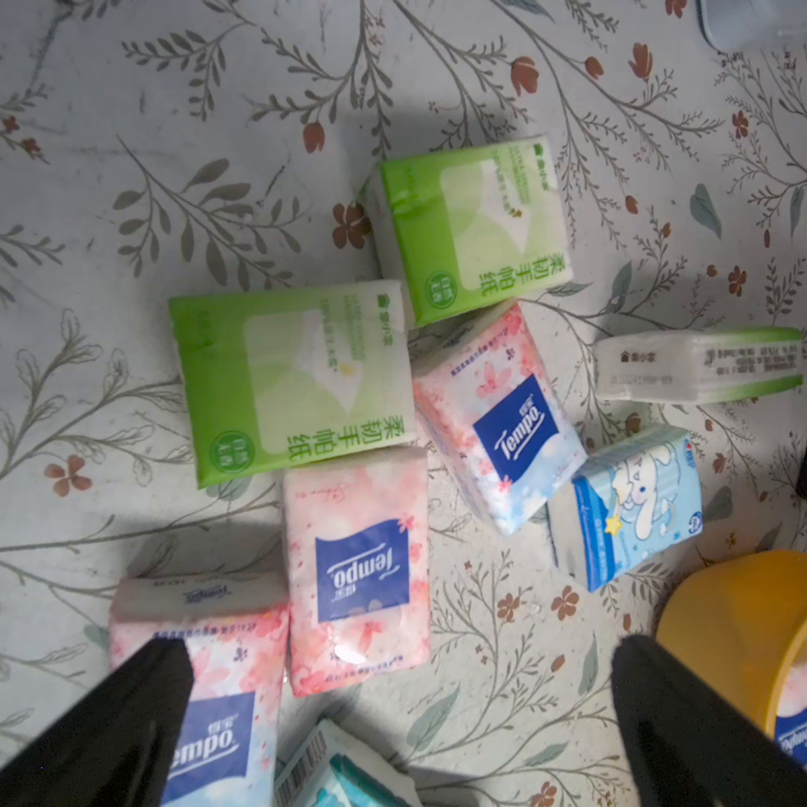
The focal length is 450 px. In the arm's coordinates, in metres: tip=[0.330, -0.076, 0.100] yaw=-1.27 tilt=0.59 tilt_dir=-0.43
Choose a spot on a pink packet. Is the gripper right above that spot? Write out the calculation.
Pink packet: pixel (354, 569)
Where the gripper would land: (322, 562)
Error right in the image ≈ 0.011 m
Error up in the image ≈ -0.003 m
Image right, in the arm's axes = (cos(yaw), sin(yaw)) = (cos(-1.27), sin(-1.27)) = (0.296, -0.955)
Image up, in the arm's axes = (-sin(yaw), cos(yaw)) = (0.955, 0.296)
Move = error right × image right + error up × image up = 0.011 × (0.296, -0.955) + (-0.003) × (0.955, 0.296) = (0.000, -0.011) m
Goal = tip + move = (0.330, -0.076) + (0.000, -0.011) = (0.330, -0.087) m
Distance to move = √(0.000² + (-0.011)²) = 0.011 m
Lined up (within 0.02 m)? 0.011 < 0.02, so yes
